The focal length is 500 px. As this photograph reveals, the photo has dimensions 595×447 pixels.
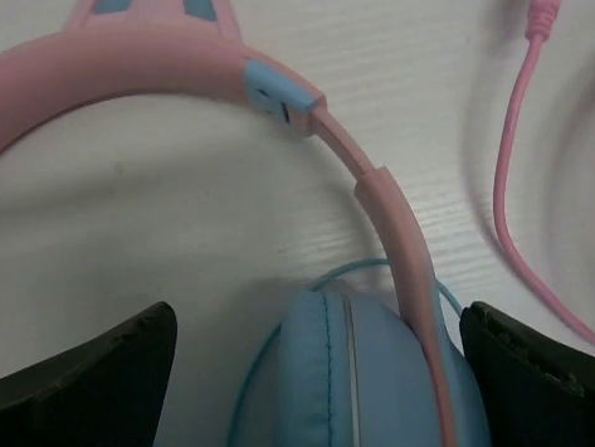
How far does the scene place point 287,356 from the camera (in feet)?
0.335

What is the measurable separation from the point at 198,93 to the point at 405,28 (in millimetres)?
77

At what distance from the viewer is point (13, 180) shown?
0.550 ft

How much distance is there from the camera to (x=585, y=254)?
6.98 inches

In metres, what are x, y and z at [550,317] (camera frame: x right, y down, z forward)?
(0.094, 0.035, 0.177)

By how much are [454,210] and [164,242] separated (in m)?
0.102

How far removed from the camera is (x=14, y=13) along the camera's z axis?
0.170 metres

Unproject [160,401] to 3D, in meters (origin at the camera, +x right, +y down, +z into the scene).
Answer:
(-0.036, 0.047, 0.132)

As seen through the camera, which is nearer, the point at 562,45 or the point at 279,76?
the point at 279,76

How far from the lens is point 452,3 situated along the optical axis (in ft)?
0.585

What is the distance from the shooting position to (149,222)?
0.556 feet

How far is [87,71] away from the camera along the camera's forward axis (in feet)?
0.522

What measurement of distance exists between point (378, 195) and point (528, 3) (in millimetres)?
95

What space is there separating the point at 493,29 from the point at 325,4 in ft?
0.205

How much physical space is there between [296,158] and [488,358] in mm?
91

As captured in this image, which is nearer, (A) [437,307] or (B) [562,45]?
(A) [437,307]

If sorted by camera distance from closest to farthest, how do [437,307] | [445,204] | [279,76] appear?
1. [437,307]
2. [279,76]
3. [445,204]

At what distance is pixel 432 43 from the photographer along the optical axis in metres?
0.177

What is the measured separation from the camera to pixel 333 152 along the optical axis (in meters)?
0.174

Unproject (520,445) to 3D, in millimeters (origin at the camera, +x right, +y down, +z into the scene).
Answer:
(47, 47, 100)

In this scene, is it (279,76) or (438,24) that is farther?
(438,24)

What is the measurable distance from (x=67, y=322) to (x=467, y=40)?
6.72 inches

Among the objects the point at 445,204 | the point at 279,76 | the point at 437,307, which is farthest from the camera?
the point at 445,204
